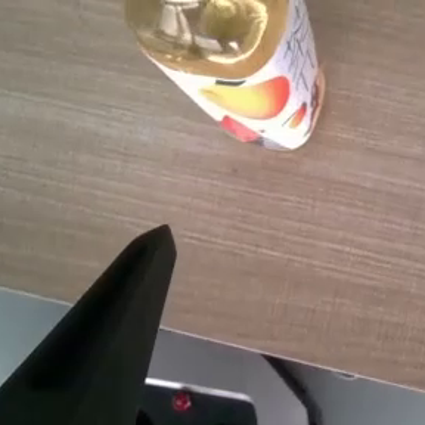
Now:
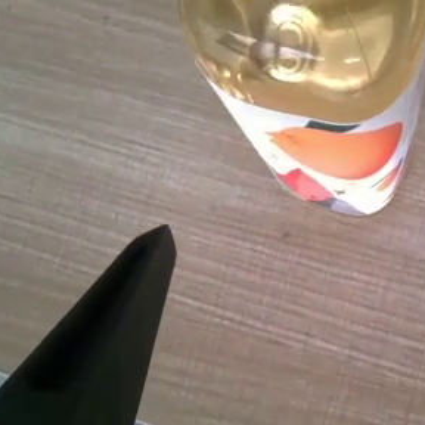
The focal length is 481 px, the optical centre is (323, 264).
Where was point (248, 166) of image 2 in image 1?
[202, 119]
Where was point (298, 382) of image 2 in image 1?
[251, 281]
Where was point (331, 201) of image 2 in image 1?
[261, 140]
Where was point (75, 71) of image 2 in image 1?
[58, 51]
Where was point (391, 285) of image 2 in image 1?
[317, 203]
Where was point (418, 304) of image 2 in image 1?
[337, 216]
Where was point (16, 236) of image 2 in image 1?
[26, 188]
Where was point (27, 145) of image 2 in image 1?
[26, 114]
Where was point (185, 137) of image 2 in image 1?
[151, 100]
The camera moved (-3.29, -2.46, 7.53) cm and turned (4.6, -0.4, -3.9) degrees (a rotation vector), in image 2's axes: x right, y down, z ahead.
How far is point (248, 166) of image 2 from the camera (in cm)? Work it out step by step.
Same point in image 1: (202, 119)
Lens distortion: small
Corrected for the turn = (202, 119) rotated by (-4.6, 0.4, 3.9) degrees = (217, 153)
Shift in x = 217 - 248 = -31 px
Pixels from centre = 217 - 323 = -106 px
Depth = (focal length * move right - pixels from centre * move ahead) / shift = (481 * (-3.29) - (-106) * 7.53) / (-31) = (-1582.49 - (-798.18)) / (-31) = -784.31 / (-31) = 25.3 cm
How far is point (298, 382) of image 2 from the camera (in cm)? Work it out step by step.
Same point in image 1: (251, 281)
Lens distortion: small
Corrected for the turn = (251, 281) rotated by (-4.6, 0.4, 3.9) degrees = (252, 315)
Shift in y = 315 - 382 = -67 px
Pixels from centre = 315 - 264 = 51 px
Depth = (focal length * move down - pixels from centre * move ahead) / shift = (481 * (-2.46) - 51 * 7.53) / (-67) = (-1183.26 - 384.03) / (-67) = -1567.29 / (-67) = 23.4 cm
